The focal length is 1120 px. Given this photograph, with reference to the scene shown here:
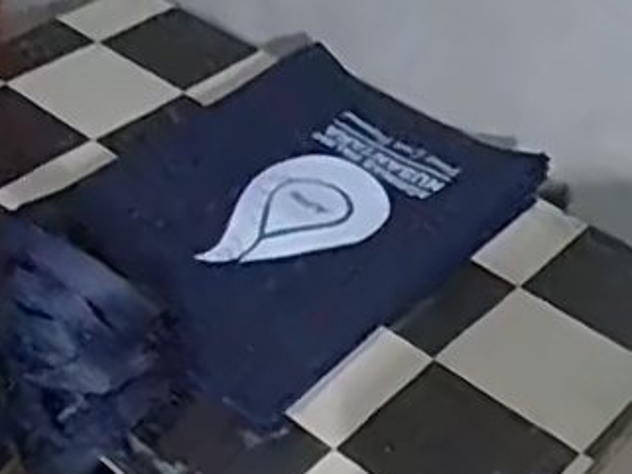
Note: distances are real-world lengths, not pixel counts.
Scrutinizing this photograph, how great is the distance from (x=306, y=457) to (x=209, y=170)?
32.7 centimetres

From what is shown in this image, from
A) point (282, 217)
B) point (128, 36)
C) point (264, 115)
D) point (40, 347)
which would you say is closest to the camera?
point (40, 347)

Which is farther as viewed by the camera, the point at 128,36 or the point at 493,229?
the point at 128,36

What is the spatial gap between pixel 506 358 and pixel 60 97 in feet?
1.990

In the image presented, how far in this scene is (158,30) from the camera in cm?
131.1

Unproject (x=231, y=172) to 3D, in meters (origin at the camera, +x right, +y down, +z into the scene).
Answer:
(-0.080, -0.061, 1.052)

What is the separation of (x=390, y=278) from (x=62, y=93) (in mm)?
488

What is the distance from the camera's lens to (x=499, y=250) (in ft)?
3.422

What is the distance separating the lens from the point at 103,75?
50.73 inches

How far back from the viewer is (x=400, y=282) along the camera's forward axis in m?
1.002

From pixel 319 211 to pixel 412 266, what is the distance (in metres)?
0.100

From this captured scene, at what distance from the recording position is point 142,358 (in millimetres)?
821

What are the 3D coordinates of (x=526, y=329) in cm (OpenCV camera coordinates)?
(18.3, 8.1, 98.5)

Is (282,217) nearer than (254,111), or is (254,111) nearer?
(282,217)

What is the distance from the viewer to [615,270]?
1037mm

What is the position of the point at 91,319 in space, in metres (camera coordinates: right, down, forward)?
(-0.161, 0.059, 0.796)

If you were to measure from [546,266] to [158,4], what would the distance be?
0.567 meters

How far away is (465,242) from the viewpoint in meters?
1.040

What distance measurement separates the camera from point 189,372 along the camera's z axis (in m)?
0.842

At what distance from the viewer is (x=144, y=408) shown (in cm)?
83.2

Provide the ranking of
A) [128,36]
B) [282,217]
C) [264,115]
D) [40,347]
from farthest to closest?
1. [128,36]
2. [264,115]
3. [282,217]
4. [40,347]

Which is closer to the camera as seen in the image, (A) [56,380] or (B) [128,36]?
(A) [56,380]

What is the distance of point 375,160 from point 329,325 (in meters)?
0.206
